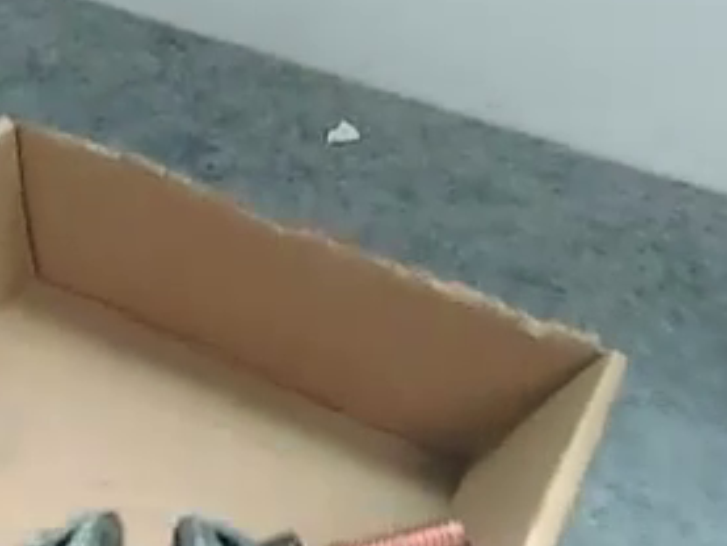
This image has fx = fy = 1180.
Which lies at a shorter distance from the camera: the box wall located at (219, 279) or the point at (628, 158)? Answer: box wall located at (219, 279)
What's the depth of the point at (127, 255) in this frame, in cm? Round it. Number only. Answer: 29
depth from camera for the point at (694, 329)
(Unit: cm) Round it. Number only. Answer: 33
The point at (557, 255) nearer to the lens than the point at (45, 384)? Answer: No.
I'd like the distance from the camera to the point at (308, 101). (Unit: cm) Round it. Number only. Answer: 39
